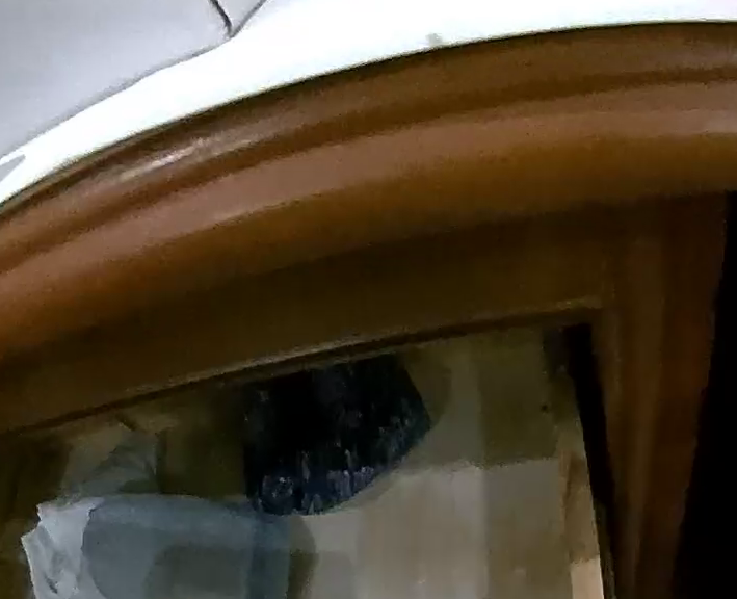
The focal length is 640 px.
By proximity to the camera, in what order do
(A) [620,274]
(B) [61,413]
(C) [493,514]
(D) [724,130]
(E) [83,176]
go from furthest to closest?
1. (C) [493,514]
2. (B) [61,413]
3. (A) [620,274]
4. (E) [83,176]
5. (D) [724,130]

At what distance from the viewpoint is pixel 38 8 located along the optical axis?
12.3 centimetres

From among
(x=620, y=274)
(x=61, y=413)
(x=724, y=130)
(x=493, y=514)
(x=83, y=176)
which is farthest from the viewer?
(x=493, y=514)

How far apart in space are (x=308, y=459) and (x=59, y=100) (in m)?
0.194

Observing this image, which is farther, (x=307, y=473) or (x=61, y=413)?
(x=307, y=473)

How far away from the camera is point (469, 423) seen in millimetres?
307

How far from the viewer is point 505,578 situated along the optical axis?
0.803 ft

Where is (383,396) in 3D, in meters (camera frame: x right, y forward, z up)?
(0.007, 0.300, -0.046)

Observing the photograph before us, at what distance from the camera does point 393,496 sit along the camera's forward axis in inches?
11.52

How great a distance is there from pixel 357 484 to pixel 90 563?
0.136 metres

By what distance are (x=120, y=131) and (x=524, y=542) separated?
0.747 feet

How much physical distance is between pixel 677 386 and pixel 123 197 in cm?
15.2

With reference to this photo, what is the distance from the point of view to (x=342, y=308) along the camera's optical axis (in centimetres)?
16.0

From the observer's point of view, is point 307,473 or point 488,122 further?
point 307,473

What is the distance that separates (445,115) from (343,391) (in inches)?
8.42

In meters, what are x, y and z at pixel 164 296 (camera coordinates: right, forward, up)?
(-0.037, 0.114, 0.002)

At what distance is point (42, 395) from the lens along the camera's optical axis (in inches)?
7.41

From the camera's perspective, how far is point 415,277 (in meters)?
0.151

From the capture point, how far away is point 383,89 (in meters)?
0.092

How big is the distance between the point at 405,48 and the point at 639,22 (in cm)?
3.2

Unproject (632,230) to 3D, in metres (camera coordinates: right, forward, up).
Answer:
(0.058, 0.135, 0.018)

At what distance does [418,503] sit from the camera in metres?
0.285

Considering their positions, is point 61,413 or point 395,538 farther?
point 395,538
